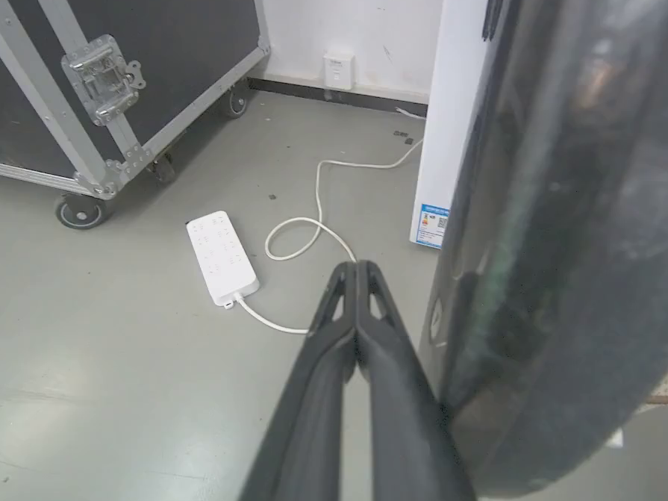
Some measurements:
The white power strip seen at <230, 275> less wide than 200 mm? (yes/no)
yes
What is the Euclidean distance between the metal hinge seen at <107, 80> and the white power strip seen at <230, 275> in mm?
around 427 mm
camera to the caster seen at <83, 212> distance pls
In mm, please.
around 838 mm
